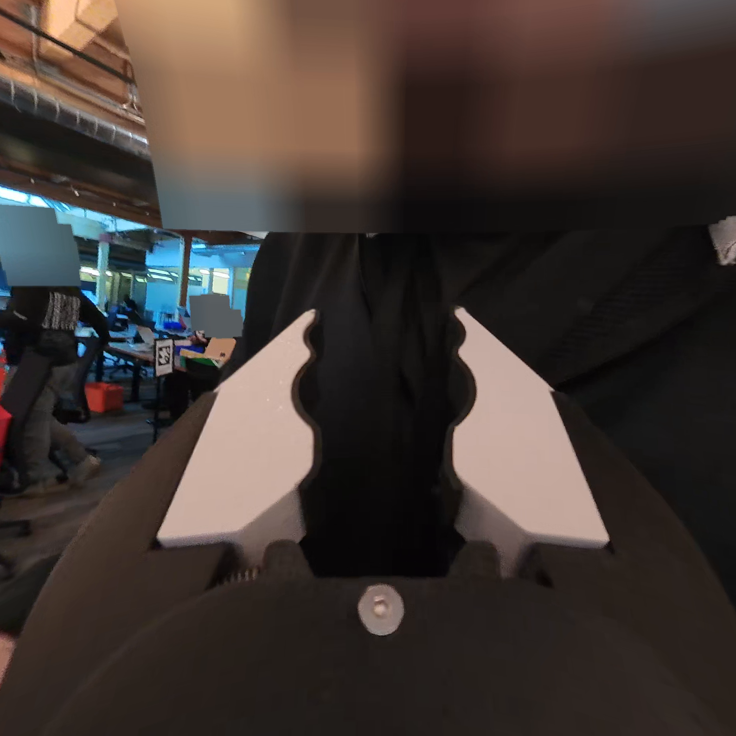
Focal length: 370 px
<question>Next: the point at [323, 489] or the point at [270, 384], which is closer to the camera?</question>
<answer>the point at [270, 384]</answer>
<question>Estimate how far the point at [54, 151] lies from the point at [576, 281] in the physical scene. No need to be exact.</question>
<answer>~15 feet</answer>
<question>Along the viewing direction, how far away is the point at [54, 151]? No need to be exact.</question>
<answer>~11 feet</answer>
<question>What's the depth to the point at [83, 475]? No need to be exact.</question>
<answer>~10 feet</answer>
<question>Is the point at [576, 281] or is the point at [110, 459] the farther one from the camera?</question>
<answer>the point at [110, 459]</answer>
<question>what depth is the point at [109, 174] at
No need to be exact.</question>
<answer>~12 feet</answer>
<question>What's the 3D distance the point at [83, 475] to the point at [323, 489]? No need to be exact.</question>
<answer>~12 feet</answer>
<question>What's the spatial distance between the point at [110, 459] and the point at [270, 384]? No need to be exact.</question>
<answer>~13 feet</answer>
